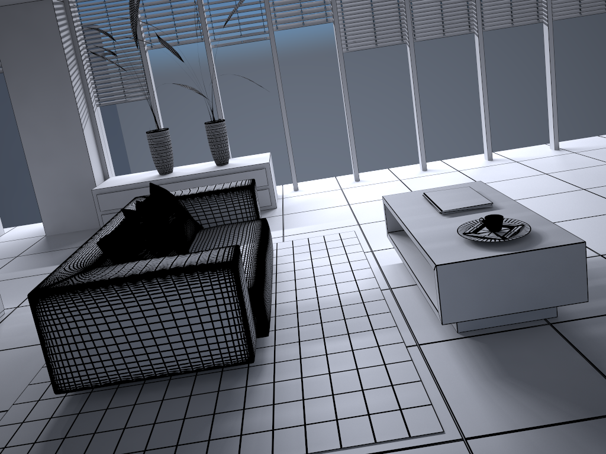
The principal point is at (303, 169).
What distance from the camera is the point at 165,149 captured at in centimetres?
500

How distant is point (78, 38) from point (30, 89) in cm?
68

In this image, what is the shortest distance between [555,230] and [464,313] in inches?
23.1

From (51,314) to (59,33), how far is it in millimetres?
3489

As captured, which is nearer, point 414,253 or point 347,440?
point 347,440

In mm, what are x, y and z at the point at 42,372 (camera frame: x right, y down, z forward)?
(-1294, 1014, 2595)

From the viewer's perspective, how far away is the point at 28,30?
484 centimetres

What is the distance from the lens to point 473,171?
17.1ft

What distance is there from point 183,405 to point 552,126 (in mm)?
4822

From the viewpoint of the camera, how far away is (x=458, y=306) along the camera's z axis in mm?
2257

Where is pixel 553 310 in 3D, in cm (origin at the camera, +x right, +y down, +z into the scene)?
(114, 65, 239)

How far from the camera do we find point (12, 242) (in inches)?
204

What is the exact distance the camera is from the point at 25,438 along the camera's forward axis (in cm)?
211

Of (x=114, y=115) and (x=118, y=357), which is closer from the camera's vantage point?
(x=118, y=357)

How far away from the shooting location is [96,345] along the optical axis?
7.29 feet

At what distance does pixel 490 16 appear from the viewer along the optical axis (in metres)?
5.37

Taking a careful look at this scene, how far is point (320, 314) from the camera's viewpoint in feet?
9.03

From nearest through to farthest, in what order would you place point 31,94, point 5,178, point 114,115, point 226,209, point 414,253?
point 414,253
point 226,209
point 31,94
point 5,178
point 114,115

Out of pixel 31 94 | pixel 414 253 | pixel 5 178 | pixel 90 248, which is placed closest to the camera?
pixel 90 248

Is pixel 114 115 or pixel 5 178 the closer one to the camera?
pixel 5 178

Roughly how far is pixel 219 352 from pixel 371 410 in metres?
0.69

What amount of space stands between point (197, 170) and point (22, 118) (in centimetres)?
175

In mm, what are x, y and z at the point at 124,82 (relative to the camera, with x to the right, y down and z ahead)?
(-1835, -891, 5363)
